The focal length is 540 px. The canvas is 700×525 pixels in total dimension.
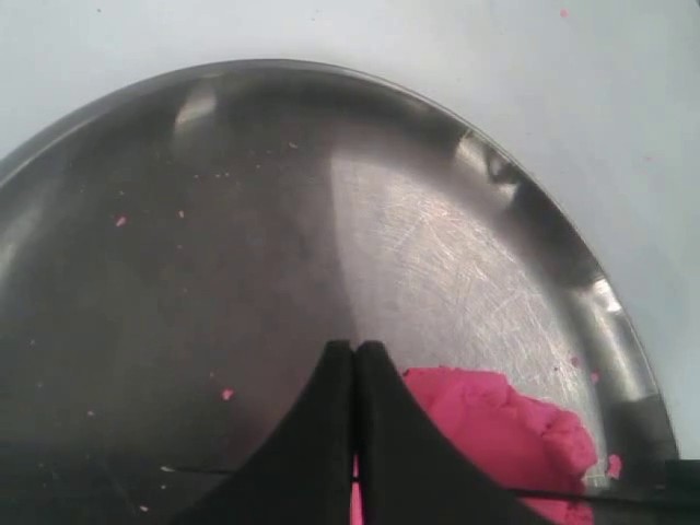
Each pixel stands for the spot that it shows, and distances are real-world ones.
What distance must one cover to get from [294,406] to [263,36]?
0.139 metres

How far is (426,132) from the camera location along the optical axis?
0.195m

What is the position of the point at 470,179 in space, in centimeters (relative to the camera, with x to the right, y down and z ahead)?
(4.8, -2.3, 21.1)

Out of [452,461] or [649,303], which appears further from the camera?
[649,303]

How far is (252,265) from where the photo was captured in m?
0.152

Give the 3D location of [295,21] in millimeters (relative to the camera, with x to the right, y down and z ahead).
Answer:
(-19, -79, 197)

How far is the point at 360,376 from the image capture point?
0.098 meters

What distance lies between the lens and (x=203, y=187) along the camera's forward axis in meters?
0.148

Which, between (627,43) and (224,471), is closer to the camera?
(224,471)

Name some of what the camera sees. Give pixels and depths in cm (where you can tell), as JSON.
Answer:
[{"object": "plate", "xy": [220, 219], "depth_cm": 15.0}, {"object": "dough", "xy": [514, 420]}]

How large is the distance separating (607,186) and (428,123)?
0.469 ft

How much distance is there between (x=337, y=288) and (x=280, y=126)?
0.053m

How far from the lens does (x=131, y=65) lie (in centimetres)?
15.5

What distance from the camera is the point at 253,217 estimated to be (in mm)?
156

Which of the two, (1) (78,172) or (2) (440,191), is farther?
(2) (440,191)

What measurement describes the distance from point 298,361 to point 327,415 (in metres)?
0.067

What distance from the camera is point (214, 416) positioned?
133 mm

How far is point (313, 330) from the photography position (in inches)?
6.16
